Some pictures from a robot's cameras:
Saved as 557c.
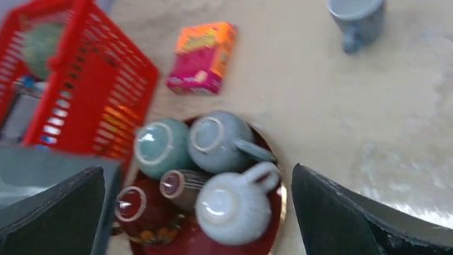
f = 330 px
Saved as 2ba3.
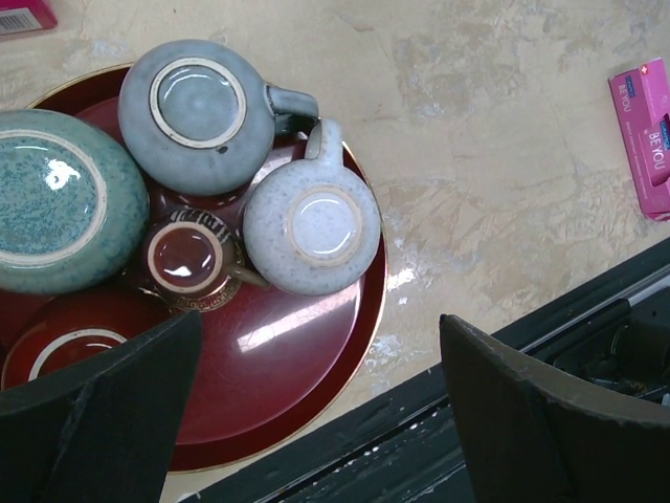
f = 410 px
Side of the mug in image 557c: right.
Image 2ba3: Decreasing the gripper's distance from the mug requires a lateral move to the left.
